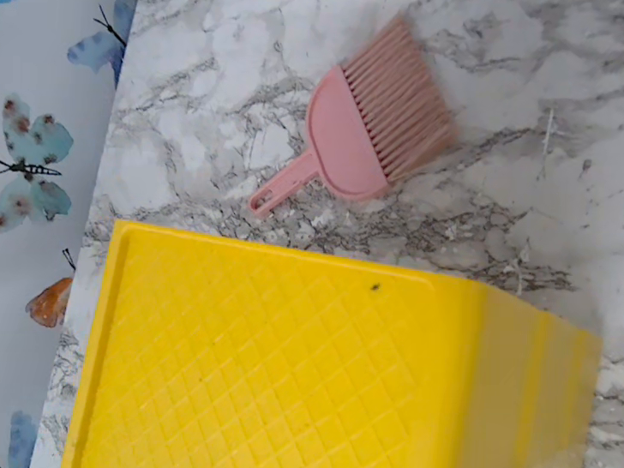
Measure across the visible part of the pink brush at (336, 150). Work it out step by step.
Actual size: about 18.5 cm
Edge pixels: (256, 216), (430, 75)
Size in pixels = sqrt((430 - 256)^2 + (216 - 75)^2) = 224 px
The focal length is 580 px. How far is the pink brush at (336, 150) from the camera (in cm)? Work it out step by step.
Distance from the camera = focal length * actual size / size in pixels = 580 * 18.5 / 224 = 47.9 cm
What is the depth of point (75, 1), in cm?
71.6
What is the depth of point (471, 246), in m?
0.407
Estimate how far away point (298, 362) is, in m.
0.207
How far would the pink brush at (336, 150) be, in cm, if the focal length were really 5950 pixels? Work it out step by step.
Distance from the camera = focal length * actual size / size in pixels = 5950 * 18.5 / 224 = 491.4 cm
